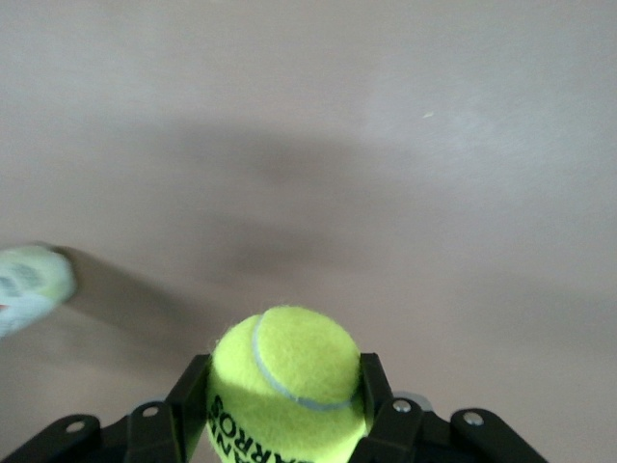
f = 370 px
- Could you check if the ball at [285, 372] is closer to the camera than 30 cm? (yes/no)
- Yes
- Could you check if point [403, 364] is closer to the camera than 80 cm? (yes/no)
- Yes
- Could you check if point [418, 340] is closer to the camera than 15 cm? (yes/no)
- No
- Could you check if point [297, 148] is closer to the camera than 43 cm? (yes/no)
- Yes
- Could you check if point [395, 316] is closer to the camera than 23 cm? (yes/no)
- No
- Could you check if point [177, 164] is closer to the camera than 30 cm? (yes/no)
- No
